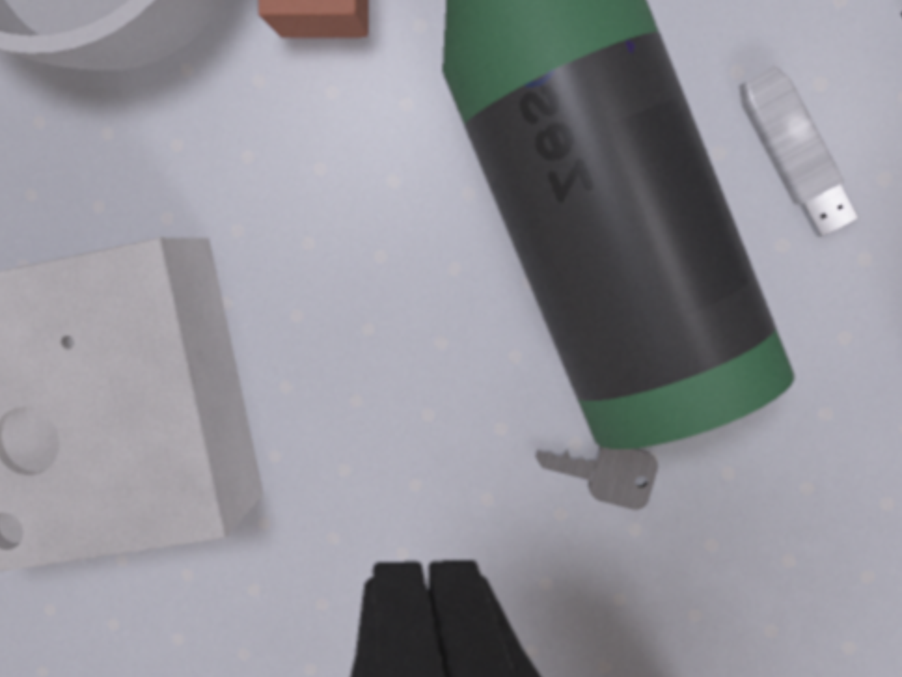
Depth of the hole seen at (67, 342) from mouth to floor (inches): 0.2 inches
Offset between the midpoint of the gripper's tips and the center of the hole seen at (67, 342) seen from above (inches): 4.7 inches
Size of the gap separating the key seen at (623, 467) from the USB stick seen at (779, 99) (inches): 3.4 inches
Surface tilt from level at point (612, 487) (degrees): 0 deg
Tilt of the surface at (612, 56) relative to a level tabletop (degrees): 21 deg
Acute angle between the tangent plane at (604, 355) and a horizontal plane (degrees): 40 deg
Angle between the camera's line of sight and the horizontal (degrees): 83 deg
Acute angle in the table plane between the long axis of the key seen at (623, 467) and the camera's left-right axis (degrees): 14 deg
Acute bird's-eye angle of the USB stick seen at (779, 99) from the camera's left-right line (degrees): 61 deg
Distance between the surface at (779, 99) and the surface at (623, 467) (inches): 4.9 inches
